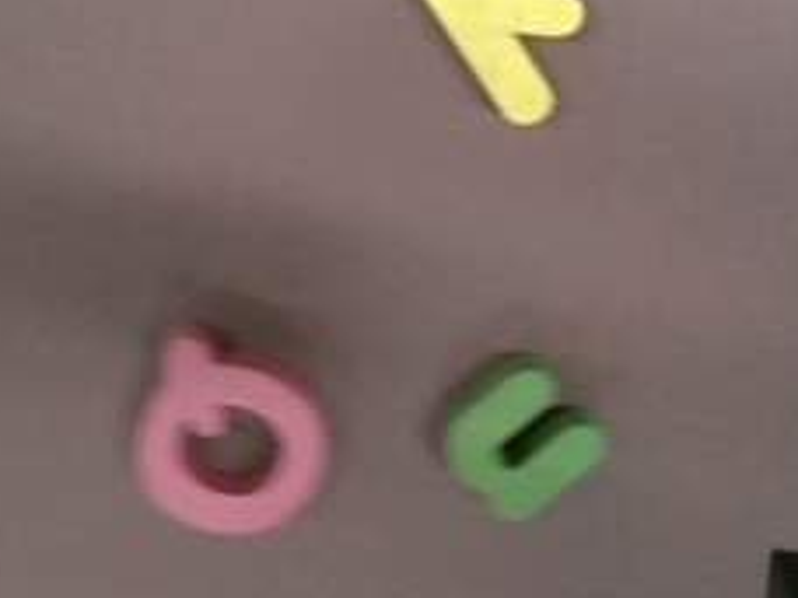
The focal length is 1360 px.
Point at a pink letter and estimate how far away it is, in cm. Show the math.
Location: (211, 382)
Opposite edges: (144, 403), (321, 487)
Size in the image = sqrt((321 - 144)^2 + (487 - 403)^2) = 196 px
Actual size ≈ 3.5 cm
Distance = focal length * actual size / size in the image = 1360 * 3.5 / 196 = 24.3 cm
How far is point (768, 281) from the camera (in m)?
0.245
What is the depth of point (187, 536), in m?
0.251
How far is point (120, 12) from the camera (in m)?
0.228
